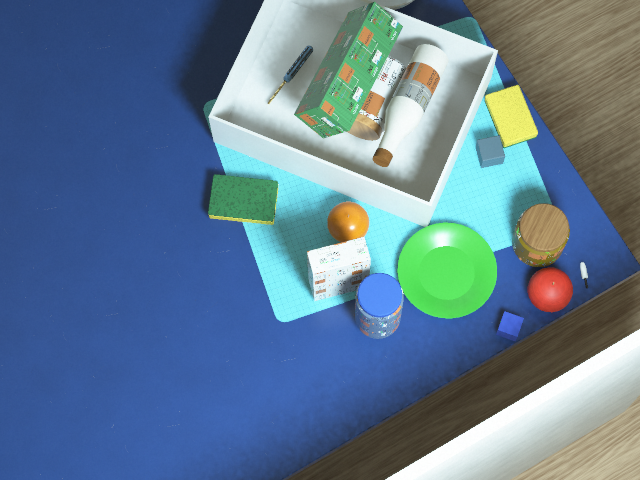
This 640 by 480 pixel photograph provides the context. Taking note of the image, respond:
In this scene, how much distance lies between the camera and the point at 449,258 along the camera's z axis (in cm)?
272.6

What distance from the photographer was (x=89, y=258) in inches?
107.82

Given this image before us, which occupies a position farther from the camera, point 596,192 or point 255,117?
point 596,192

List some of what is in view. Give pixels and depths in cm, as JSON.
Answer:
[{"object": "jar", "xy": [378, 305], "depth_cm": 255.1}]

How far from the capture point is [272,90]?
2819 millimetres

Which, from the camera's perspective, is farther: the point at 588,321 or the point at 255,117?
the point at 588,321

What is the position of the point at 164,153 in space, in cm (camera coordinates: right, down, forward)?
(-27.0, -15.0, 279.2)

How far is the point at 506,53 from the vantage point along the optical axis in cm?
357.6

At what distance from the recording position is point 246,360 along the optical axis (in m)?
2.685

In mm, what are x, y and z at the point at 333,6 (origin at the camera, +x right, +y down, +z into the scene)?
(24, -408, 2809)

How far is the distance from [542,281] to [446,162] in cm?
25.2

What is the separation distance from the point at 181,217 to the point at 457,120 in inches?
20.00

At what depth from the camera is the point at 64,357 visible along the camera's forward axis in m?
2.689

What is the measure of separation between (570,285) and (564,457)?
29.95 inches

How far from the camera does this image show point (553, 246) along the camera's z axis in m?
2.634

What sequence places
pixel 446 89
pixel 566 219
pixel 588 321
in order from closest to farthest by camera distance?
pixel 566 219
pixel 446 89
pixel 588 321

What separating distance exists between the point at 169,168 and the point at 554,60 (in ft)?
3.747

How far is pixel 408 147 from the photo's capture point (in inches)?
109.68
